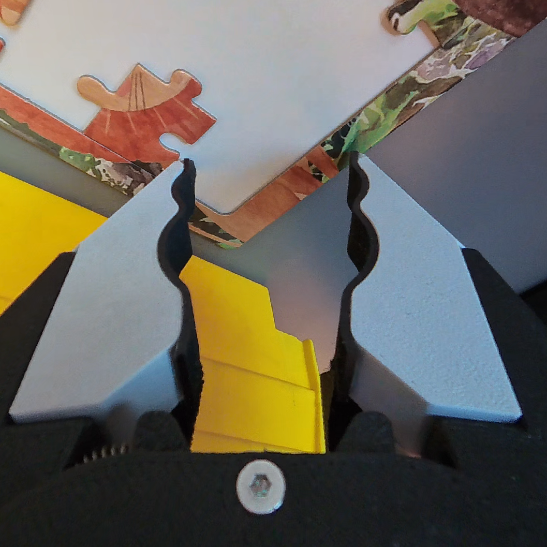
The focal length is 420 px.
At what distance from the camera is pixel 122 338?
76 millimetres

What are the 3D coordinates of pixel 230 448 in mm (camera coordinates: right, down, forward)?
(-15, 55, 153)

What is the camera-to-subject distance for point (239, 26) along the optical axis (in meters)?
0.110

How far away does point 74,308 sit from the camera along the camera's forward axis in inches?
3.20

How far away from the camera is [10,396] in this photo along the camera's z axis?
0.069m

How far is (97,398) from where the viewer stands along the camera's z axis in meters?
0.068

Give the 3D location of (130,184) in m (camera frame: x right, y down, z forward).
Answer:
(-0.055, -0.035, 0.155)

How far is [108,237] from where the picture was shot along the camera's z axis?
0.316 feet

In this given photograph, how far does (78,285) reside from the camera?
8.5 cm

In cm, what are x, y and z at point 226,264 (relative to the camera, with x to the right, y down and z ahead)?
(-2.3, -0.7, 19.8)

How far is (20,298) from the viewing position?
0.083 m

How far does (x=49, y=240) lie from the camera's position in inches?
5.80

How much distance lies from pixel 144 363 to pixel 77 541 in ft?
0.082
